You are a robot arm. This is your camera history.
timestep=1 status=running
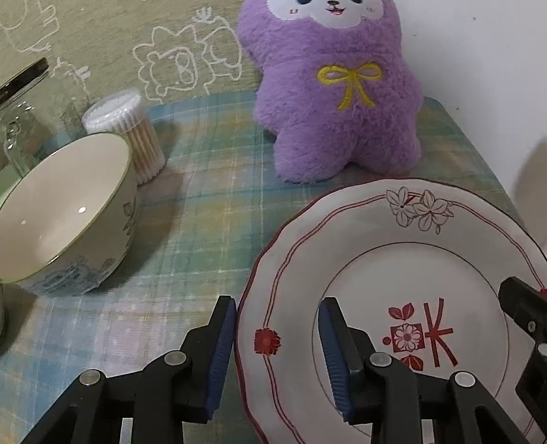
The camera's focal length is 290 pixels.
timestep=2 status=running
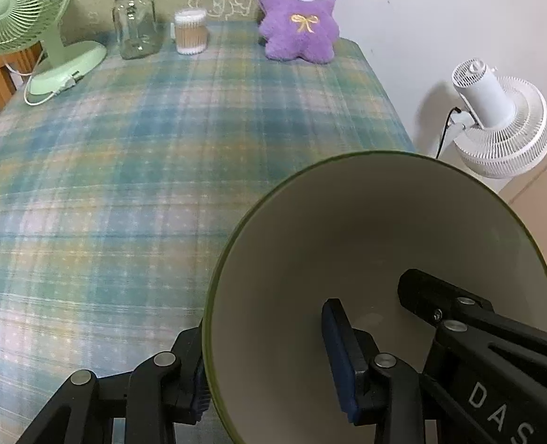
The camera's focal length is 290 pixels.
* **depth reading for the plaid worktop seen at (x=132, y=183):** 28 centimeters.
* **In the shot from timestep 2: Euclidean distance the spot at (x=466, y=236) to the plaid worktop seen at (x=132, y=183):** 29 centimeters.
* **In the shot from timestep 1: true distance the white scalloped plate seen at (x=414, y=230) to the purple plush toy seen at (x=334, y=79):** 11 centimeters.
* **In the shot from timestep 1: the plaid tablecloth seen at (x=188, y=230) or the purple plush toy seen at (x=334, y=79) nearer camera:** The purple plush toy.
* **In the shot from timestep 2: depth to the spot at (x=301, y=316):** 11 centimeters.
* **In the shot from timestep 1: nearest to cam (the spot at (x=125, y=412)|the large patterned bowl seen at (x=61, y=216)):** The spot at (x=125, y=412).
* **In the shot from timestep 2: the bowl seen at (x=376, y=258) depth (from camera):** 12 centimeters.
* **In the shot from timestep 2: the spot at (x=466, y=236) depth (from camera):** 10 centimeters.
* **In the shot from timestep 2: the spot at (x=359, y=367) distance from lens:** 7 centimeters.
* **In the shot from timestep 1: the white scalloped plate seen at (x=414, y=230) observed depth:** 15 centimeters.
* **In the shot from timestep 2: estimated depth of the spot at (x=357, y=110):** 38 centimeters.
